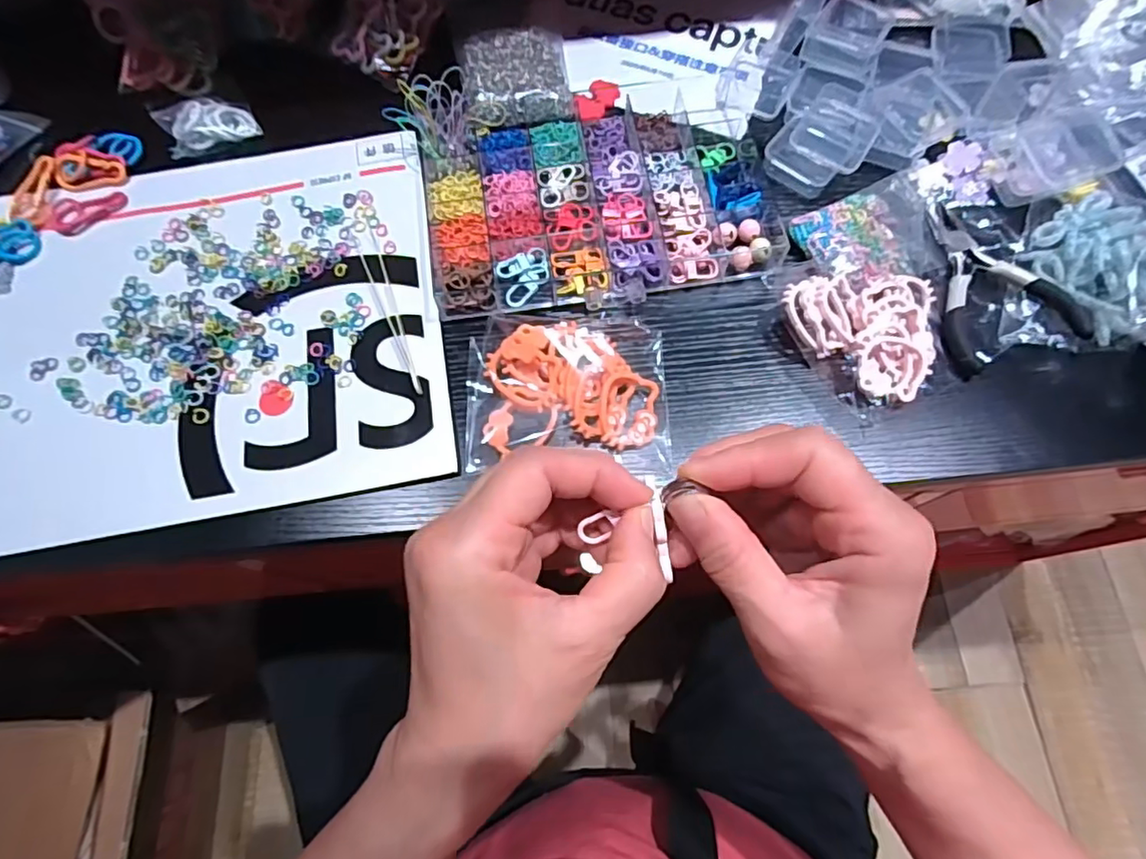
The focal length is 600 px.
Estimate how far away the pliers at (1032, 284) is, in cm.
35.0
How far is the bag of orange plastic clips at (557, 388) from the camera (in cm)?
32.5
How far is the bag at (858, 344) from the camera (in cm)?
33.8
